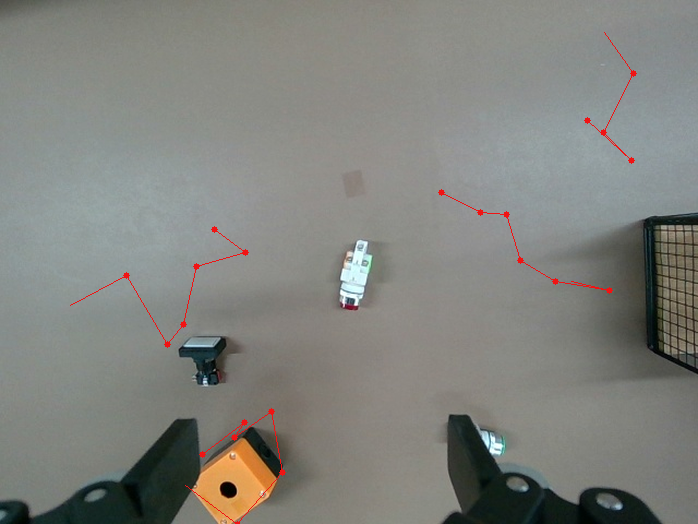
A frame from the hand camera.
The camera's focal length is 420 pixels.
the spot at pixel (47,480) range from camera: 61 centimetres
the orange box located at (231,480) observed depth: 51 centimetres
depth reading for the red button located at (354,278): 50 centimetres
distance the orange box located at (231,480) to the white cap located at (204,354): 16 centimetres
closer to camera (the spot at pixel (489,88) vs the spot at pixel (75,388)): the spot at pixel (489,88)
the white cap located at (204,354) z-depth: 53 centimetres
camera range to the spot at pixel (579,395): 52 centimetres
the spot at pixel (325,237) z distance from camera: 53 centimetres
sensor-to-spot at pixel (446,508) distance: 55 centimetres
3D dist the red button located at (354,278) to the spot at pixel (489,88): 27 centimetres
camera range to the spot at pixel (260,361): 55 centimetres
